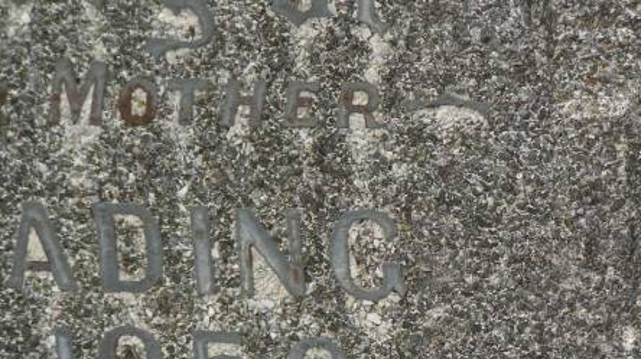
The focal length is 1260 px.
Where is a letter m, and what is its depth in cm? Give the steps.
Location: (78, 91)
Edges: (48, 117), (107, 67)
Apparent size = √((107 - 48)² + (117 - 67)²) = 77 px
Actual size ≈ 2.7 cm
Distance = focal length × actual size / apparent size = 1260 × 2.7 / 77 = 44.2 cm
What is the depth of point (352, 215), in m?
0.433
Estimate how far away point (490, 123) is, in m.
0.427
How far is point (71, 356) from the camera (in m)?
0.443
